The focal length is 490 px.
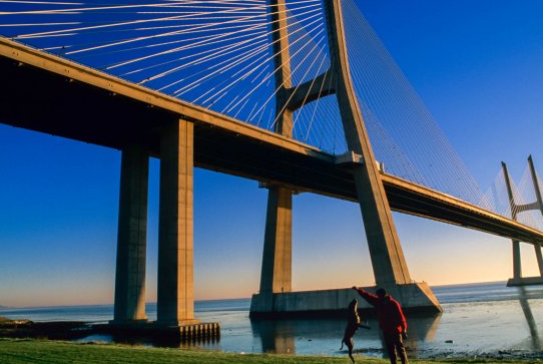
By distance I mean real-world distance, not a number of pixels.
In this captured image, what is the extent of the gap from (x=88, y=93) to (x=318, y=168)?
22.6 m

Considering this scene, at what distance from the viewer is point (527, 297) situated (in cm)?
6274

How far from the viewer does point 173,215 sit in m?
27.7

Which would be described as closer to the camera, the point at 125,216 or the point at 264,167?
the point at 125,216

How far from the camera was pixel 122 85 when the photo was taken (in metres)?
26.0

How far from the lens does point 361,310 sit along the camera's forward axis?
4079cm

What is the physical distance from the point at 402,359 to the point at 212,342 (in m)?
17.2

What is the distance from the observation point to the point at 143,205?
32.6 metres

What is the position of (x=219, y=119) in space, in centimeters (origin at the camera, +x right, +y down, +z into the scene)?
(-331, -400, 3143)

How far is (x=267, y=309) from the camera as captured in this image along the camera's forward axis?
149 feet

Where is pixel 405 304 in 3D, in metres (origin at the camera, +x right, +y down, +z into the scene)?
(10.15, 9.25, 37.48)

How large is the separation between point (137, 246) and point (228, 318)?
107ft

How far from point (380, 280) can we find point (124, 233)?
20.2 metres

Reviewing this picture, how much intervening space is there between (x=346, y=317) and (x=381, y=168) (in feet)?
42.7

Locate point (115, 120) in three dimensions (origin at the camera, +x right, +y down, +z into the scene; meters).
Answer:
(-9.54, -3.76, 30.09)

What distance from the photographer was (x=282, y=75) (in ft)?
155

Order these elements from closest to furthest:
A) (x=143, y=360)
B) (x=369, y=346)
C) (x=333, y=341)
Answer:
(x=143, y=360), (x=369, y=346), (x=333, y=341)

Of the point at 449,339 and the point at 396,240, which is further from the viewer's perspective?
the point at 396,240

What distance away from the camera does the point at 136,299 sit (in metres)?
30.9

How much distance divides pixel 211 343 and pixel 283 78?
29.3m

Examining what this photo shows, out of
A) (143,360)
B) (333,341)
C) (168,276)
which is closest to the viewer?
(143,360)

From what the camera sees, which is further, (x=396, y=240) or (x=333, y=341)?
(x=396, y=240)

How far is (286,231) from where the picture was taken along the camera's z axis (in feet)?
155
